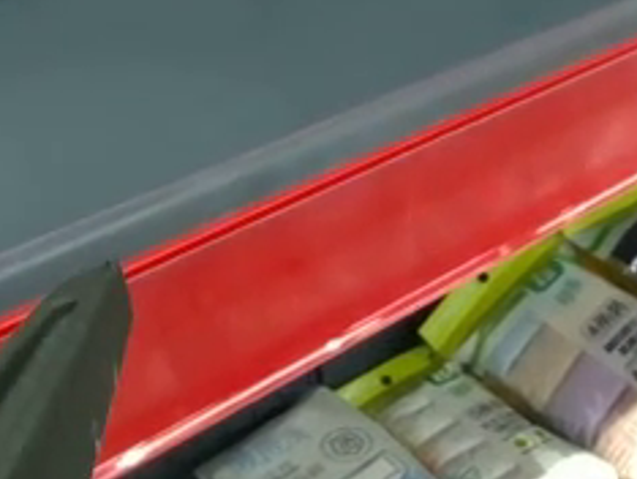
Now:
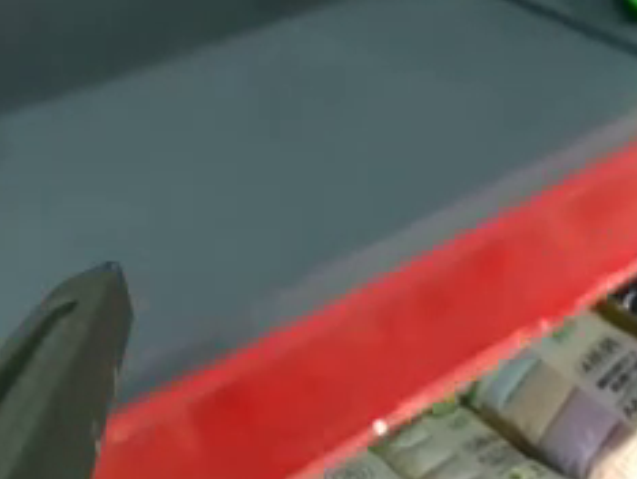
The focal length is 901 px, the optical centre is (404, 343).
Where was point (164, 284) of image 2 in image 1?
[132, 154]
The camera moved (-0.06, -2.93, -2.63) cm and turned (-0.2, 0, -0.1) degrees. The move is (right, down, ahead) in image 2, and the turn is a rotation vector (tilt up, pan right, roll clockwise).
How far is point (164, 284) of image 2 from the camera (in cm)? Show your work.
In image 1: (132, 154)
Lens distortion: small
Corrected for the turn = (132, 154) rotated by (0.2, 0, 0.1) degrees = (132, 150)
Shift in y = 150 − 284 = -134 px
Pixels from centre = 150 − 343 = -193 px
Depth = (focal length × move down − pixels from centre × move ahead) / shift = (901 × (-2.93) − (-193) × (-2.63)) / (-134) = (-2639.93 − 507.59) / (-134) = -3147.52 / (-134) = 23.5 cm
